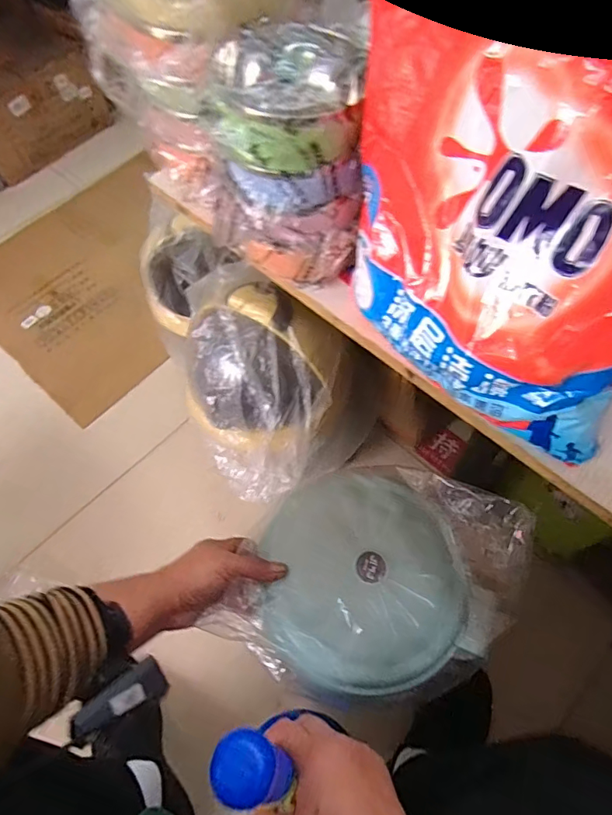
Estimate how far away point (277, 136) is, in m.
0.36
